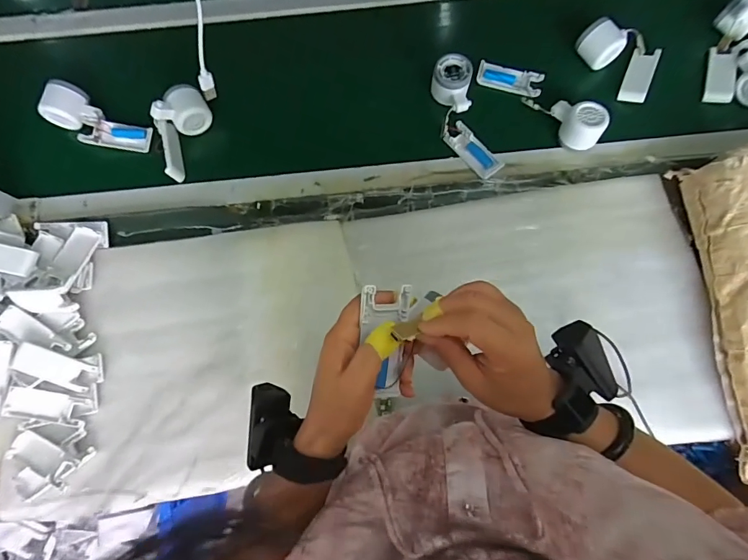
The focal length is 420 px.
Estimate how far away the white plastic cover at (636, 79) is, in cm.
68.2
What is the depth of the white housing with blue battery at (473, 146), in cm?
65.3
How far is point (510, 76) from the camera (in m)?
0.679
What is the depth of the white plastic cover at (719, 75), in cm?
67.6
